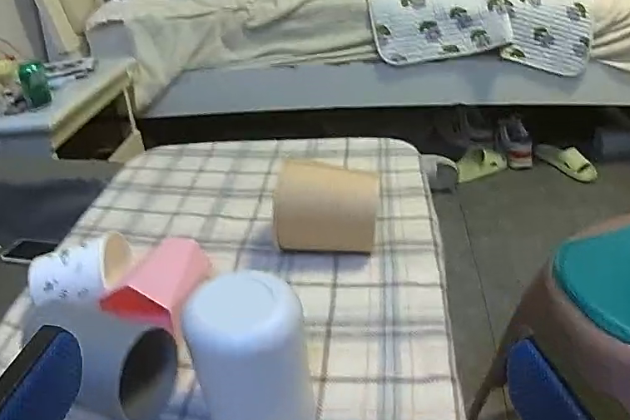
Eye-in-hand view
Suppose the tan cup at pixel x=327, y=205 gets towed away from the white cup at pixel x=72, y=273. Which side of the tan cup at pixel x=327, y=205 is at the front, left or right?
Right
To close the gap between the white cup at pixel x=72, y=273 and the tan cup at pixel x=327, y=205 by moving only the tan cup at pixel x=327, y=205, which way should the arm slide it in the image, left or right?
Left
